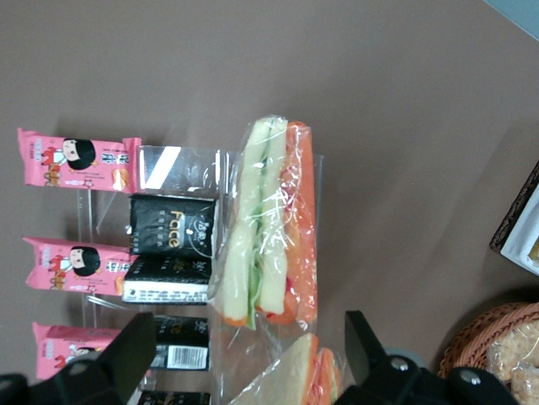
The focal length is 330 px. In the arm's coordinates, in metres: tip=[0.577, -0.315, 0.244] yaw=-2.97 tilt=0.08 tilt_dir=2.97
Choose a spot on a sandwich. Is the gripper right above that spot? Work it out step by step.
Sandwich: pixel (268, 276)
Spot straight below the gripper: (252, 275)
Offset right in the picture ≈ 0.010 m
Offset up in the picture ≈ -0.001 m
Picture right, in the arm's axes = (cos(yaw), sin(yaw)) = (cos(-2.97), sin(-2.97)) = (-0.985, -0.171)
Picture up, in the arm's axes = (-sin(yaw), cos(yaw)) = (0.171, -0.985)
Move = offset right * picture right + offset up * picture up = 0.010 * (-0.985, -0.171) + (-0.001) * (0.171, -0.985) = (-0.010, -0.001) m
Target = tip + move = (0.577, -0.315) + (-0.010, -0.001) = (0.567, -0.316) m
Length of the move = sqrt((-0.010)^2 + (-0.001)^2) = 0.010 m
Lined up (within 0.02 m)? 0.010 < 0.02, so yes
